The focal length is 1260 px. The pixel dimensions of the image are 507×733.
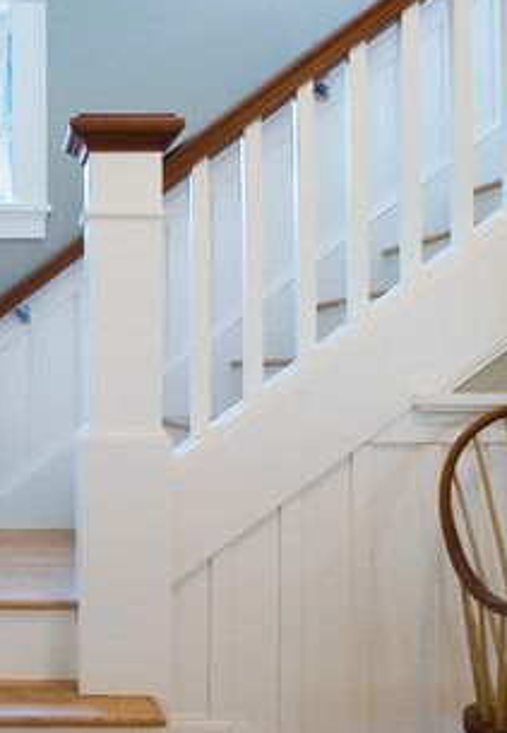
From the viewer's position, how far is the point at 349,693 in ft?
8.53

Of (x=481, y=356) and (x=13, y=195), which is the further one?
(x=13, y=195)

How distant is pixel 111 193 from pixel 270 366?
4.15 ft

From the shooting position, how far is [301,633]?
259 centimetres

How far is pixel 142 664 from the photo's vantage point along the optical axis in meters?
2.45

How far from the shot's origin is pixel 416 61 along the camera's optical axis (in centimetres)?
262

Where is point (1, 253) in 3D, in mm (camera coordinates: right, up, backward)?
(-776, 348, -3839)

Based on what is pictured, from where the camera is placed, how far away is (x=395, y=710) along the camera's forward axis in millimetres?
2617

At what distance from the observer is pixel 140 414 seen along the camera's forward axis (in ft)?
8.01

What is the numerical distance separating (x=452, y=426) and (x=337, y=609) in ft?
1.46

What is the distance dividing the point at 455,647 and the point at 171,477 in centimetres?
70

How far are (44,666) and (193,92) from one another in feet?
6.64

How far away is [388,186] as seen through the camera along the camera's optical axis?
389cm

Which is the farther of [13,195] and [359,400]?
[13,195]

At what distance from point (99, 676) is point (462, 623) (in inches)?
30.1

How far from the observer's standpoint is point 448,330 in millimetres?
2638

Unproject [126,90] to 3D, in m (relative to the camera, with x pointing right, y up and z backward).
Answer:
(-0.40, 0.85, -3.91)

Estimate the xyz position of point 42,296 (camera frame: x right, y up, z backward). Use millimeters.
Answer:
(-639, 211, -3781)

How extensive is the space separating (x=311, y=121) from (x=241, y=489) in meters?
0.75

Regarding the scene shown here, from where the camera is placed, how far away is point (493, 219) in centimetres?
266
